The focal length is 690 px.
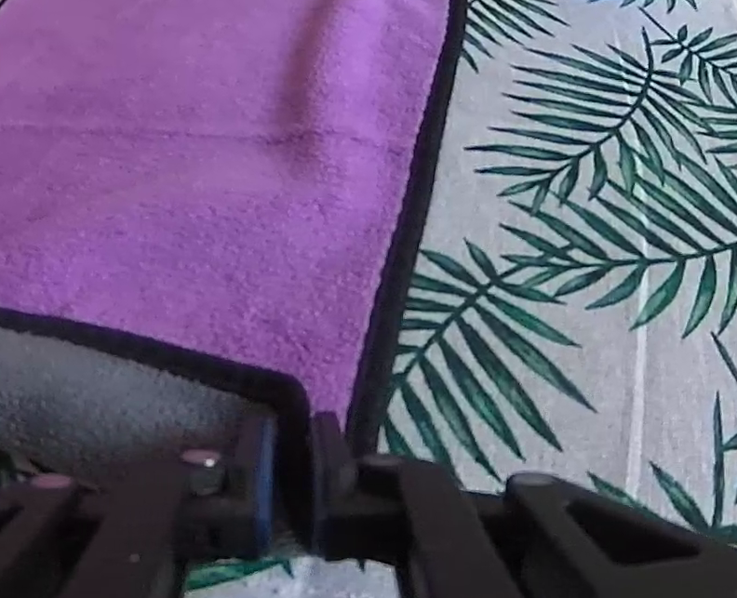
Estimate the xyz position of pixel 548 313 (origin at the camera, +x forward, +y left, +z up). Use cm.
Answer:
(19.9, -5.3, -0.5)

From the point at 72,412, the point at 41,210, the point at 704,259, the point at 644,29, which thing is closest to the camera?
the point at 72,412

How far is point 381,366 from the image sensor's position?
0.187m

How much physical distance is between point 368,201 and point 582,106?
0.342 ft

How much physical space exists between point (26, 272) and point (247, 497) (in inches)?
6.02

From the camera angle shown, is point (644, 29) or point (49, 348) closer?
point (49, 348)

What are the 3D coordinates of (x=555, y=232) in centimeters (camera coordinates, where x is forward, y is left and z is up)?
(21.9, -6.1, 2.1)

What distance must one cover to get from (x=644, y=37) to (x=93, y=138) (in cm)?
25.4

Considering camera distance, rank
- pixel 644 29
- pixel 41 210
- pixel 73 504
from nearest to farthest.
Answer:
pixel 73 504
pixel 41 210
pixel 644 29

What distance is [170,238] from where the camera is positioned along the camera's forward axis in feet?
0.701

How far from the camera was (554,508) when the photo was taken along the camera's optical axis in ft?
0.264

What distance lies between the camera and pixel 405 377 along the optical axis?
0.617 ft

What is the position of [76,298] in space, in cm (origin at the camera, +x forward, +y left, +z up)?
(19.9, 9.0, 0.0)

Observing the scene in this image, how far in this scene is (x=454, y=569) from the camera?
6.8 cm

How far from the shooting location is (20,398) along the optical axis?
0.546ft

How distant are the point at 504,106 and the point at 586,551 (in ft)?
0.718

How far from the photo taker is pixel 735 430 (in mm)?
171

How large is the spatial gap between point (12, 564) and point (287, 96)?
226 mm

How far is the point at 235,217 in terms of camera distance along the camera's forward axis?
218 millimetres

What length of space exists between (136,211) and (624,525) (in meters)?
0.190

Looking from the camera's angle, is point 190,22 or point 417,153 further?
point 190,22

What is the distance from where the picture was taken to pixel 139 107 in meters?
0.265

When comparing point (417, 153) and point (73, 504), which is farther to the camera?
point (417, 153)
